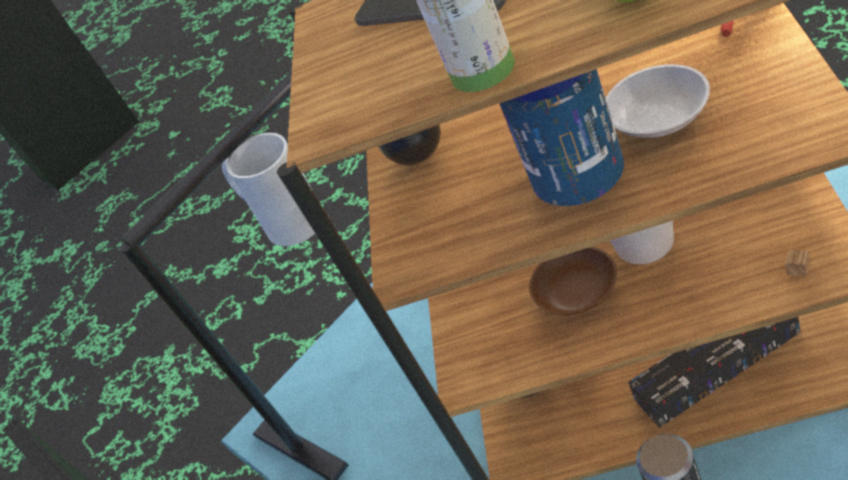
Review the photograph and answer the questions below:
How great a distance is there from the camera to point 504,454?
3.621 feet

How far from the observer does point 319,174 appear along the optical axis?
281.9 cm

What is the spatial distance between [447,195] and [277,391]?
1.748 ft

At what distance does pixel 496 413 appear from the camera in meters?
1.148

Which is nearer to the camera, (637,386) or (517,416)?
(637,386)

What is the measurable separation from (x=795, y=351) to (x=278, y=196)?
1.974 feet

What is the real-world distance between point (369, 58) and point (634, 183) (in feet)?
0.842

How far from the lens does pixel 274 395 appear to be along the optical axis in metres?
1.318

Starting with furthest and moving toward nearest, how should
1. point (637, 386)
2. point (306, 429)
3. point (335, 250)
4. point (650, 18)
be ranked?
point (306, 429) → point (637, 386) → point (335, 250) → point (650, 18)

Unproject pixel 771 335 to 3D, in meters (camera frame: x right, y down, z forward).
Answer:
(0.388, 0.107, 1.050)

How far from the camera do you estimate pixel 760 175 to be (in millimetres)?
784

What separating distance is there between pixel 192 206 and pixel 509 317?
2112 mm

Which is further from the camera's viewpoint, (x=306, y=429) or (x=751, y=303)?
(x=306, y=429)

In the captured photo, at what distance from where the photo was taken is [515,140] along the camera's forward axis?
2.664ft

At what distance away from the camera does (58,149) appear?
3.285 metres

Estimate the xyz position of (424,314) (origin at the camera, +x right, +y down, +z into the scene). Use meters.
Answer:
(0.001, 0.105, 1.321)

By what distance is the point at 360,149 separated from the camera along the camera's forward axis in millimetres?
723
